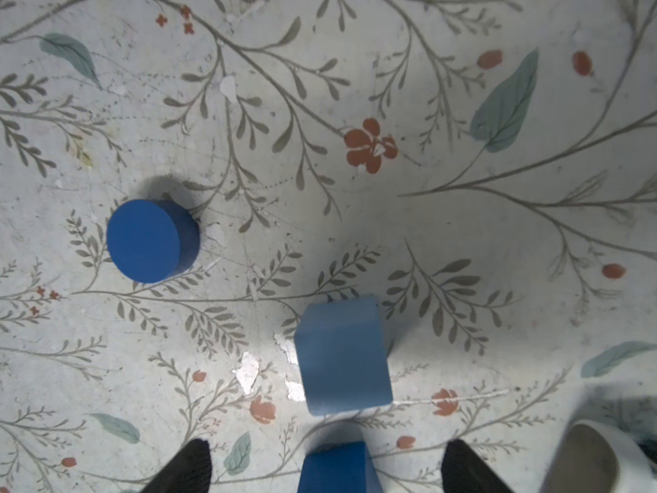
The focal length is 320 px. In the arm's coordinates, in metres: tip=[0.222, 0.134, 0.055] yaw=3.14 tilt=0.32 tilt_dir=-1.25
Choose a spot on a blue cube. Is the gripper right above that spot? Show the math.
Blue cube: at (339, 339)
Spot straight below the gripper: (329, 420)
Gap right in the image ≈ 0.003 m
Gap up in the image ≈ 0.028 m
Image right, in the arm's axes = (cos(yaw), sin(yaw)) = (cos(3.14), sin(3.14)) = (-1.000, 0.002)
Image up, in the arm's axes = (-sin(yaw), cos(yaw)) = (-0.002, -1.000)
Move = gap right · image right + gap up · image up = 0.003 · (-1.000, 0.002) + 0.028 · (-0.002, -1.000) = (-0.003, -0.028) m
Target = tip + move = (0.222, 0.134) + (-0.003, -0.028) = (0.219, 0.106) m
Distance to move = √((-0.003)² + (-0.028)²) = 0.028 m
Lined up (within 0.02 m)? 0.028 ≥ 0.02, so no
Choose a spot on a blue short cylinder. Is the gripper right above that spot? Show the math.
Blue short cylinder: at (152, 229)
Spot straight below the gripper: (329, 420)
Gap right in the image ≈ -0.067 m
Gap up in the image ≈ 0.062 m
Image right, in the arm's axes = (cos(yaw), sin(yaw)) = (cos(3.14), sin(3.14)) = (-1.000, 0.002)
Image up, in the arm's axes = (-sin(yaw), cos(yaw)) = (-0.002, -1.000)
Move = gap right · image right + gap up · image up = -0.067 · (-1.000, 0.002) + 0.062 · (-0.002, -1.000) = (0.067, -0.062) m
Target = tip + move = (0.222, 0.134) + (0.067, -0.062) = (0.289, 0.072) m
Distance to move = √(0.067² + (-0.062)²) = 0.091 m
Lined up (within 0.02 m)? 0.091 ≥ 0.02, so no
